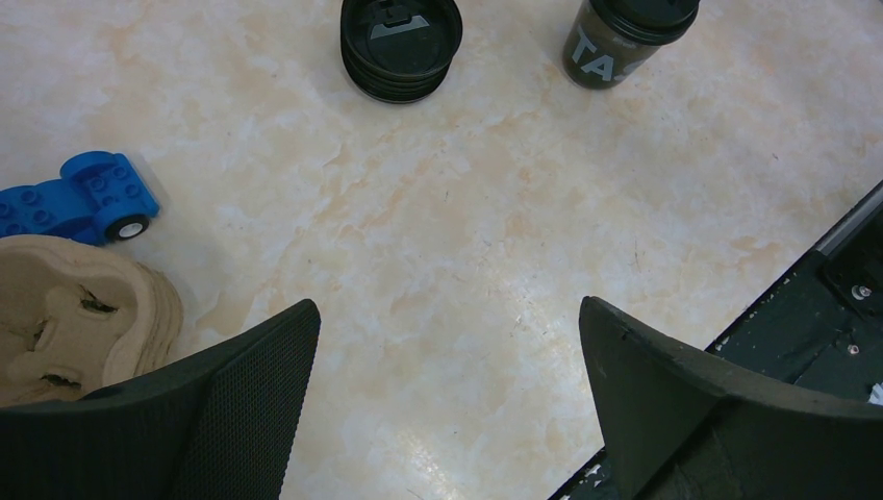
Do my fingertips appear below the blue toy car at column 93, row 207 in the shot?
Yes.
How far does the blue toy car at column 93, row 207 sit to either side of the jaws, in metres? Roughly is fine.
0.24 metres to the left, roughly.
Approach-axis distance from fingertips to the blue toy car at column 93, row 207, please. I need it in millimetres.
135 millimetres in the pointing direction.
